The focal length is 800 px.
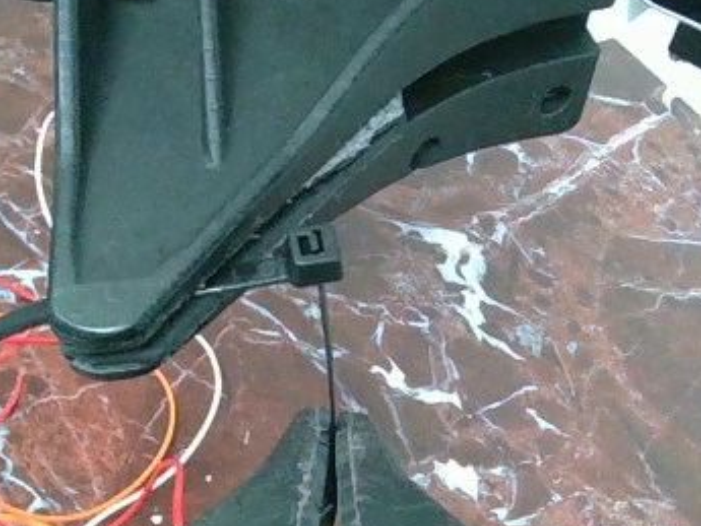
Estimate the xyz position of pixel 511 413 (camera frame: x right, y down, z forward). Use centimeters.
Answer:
(7.2, 6.7, 35.3)

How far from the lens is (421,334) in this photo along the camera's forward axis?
1.210 ft

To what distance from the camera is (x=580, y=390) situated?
14.78 inches

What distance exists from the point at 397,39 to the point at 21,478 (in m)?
0.211

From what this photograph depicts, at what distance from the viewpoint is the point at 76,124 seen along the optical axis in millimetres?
123

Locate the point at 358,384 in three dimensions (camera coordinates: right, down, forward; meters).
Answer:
(0.003, 0.052, 0.338)

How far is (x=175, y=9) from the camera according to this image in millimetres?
145

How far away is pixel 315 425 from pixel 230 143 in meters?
0.048

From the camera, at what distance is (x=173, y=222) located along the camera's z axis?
0.383 ft

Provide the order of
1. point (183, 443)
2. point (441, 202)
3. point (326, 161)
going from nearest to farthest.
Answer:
point (326, 161) < point (183, 443) < point (441, 202)

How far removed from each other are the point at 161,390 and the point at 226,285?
0.654ft

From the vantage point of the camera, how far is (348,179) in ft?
0.455

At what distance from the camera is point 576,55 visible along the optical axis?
0.538 feet

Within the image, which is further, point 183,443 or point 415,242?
point 415,242

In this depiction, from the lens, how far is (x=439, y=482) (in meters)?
0.318

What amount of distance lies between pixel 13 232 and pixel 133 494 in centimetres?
13.0

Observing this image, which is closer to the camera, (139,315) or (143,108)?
(139,315)

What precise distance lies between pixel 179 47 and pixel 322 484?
7.9cm

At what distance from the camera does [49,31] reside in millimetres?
432

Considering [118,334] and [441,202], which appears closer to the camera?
[118,334]

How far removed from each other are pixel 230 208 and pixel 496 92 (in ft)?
0.223

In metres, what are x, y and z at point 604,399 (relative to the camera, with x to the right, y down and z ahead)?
(0.121, 0.065, 0.377)

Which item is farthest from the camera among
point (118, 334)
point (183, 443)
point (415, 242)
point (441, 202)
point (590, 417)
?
point (441, 202)
